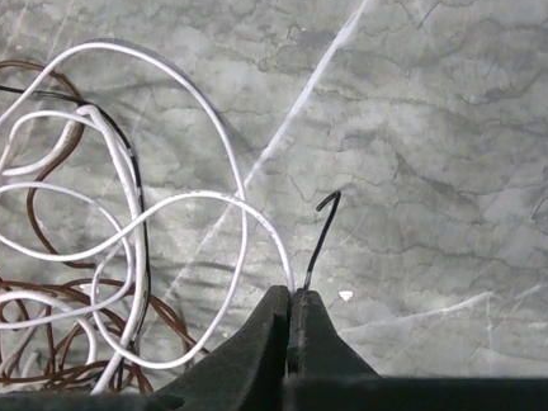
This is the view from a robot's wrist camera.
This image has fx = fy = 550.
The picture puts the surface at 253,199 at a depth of 184 millimeters.
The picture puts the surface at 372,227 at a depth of 174 millimeters.
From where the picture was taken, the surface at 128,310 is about 208 millimeters away.
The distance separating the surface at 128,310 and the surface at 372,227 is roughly 97 millimeters.
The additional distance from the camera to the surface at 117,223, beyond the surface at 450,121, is 40 millimeters.
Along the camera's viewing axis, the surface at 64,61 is 192 millimeters out.
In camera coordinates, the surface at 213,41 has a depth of 175 millimeters.
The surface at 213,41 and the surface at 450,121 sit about 77 millimeters from each other.
